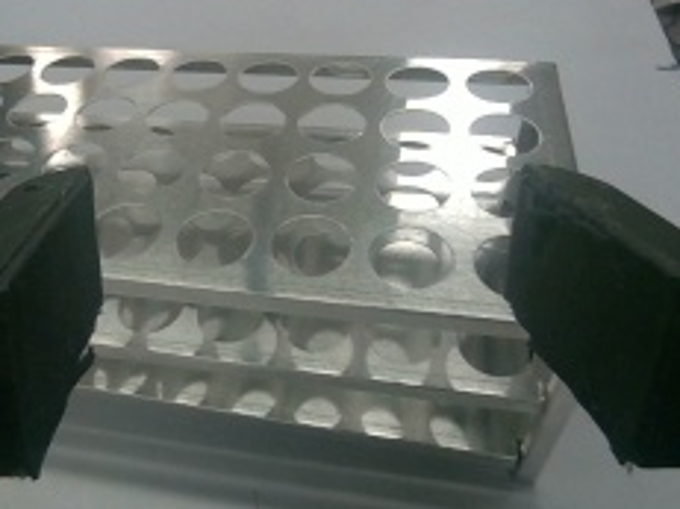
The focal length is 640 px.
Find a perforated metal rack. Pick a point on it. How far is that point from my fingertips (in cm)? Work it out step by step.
Where the fingertips would meet: pixel (309, 252), depth ~ 11.2 cm
Perforated metal rack: pixel (298, 172), depth ~ 17.1 cm
Forward = object depth - fingertip depth = 17.1 - 11.2 = 5.9 cm
Right of the fingertips ~ 0.2 cm
Down from the fingertips ~ -1.8 cm
Total distance = sqrt(forward**2 + right**2 + down**2) = sqrt(5.9**2 + 0.2**2 + (-1.8)**2) = 6.2 cm
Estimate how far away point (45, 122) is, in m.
0.20
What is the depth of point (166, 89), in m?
0.20
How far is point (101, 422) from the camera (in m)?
0.20
